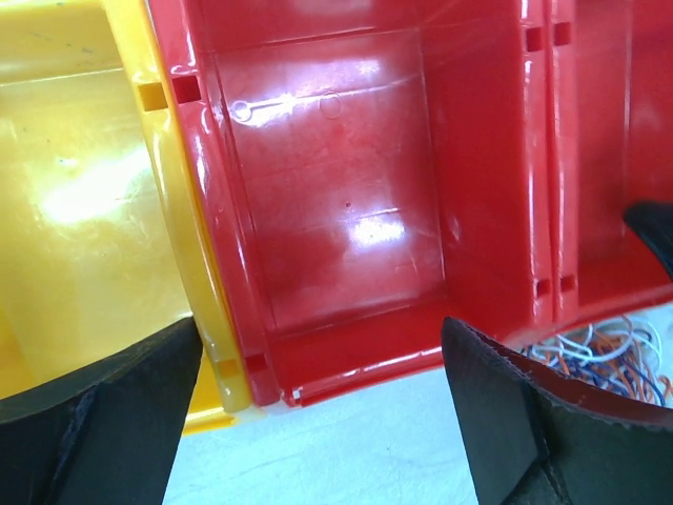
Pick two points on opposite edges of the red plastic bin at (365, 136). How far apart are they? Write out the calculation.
Real size ≈ 12.1 cm
Edge pixels: (203, 203), (547, 193)
Size in pixels = √((547 - 203)² + (203 - 193)²) = 344 px
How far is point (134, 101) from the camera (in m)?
0.181
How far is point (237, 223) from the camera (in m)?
0.131
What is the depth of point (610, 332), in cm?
26.6
